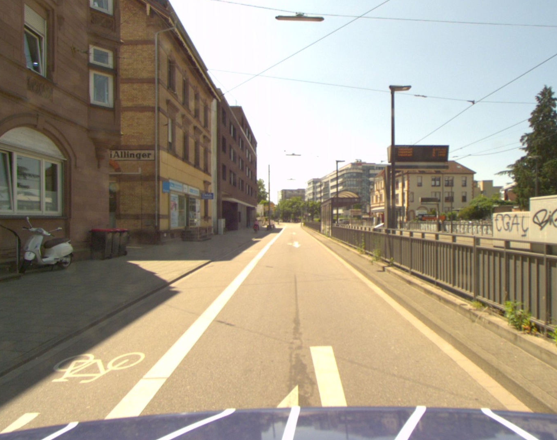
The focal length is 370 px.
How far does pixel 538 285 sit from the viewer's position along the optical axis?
11.9 feet

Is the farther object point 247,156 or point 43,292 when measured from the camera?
point 247,156

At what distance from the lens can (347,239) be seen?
16675mm

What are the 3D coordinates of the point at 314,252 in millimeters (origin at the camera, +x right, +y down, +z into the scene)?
(1719, 1494, 17141)

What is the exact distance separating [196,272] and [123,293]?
3433 millimetres

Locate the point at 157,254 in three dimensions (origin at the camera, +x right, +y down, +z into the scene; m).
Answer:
(-5.43, 1.55, 17.05)

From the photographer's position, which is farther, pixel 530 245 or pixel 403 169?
pixel 403 169

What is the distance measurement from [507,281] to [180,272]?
9.16 m

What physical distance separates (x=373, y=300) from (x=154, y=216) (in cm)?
1605

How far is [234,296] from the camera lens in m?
8.10

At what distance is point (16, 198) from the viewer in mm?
10454

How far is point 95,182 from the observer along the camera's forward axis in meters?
13.8

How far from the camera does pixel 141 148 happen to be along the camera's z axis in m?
20.6

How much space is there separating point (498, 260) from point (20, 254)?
10.2 m

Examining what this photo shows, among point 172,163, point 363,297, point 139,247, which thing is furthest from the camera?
point 172,163

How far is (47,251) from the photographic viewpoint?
32.5 feet

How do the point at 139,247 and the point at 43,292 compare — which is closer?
the point at 43,292

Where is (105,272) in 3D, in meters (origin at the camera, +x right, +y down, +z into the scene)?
(-5.06, 1.53, 11.14)

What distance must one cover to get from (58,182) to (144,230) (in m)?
8.71

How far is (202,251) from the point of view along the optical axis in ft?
59.9

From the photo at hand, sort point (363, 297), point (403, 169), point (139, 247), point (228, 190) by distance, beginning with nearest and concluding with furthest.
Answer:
1. point (363, 297)
2. point (403, 169)
3. point (139, 247)
4. point (228, 190)

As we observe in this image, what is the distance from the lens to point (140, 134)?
20614mm

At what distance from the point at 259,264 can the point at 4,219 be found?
7.43m
